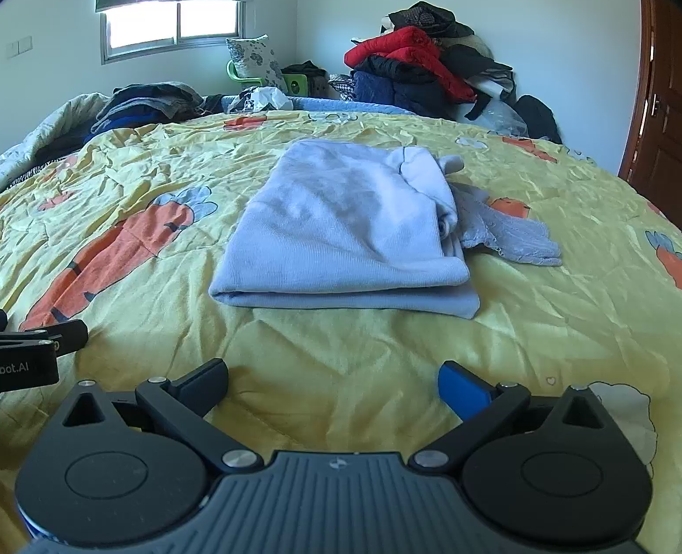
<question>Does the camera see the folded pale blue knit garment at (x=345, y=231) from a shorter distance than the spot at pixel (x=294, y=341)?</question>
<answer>No.</answer>
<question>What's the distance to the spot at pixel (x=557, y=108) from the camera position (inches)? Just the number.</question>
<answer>56.8</answer>
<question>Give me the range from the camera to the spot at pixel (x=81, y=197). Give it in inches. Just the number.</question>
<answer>12.8</answer>
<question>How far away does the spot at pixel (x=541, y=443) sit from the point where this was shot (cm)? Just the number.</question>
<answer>5.3</answer>
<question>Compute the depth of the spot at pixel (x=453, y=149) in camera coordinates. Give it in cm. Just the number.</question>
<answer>47.5</answer>
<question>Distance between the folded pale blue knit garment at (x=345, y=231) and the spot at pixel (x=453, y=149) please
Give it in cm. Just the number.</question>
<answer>37.5</answer>
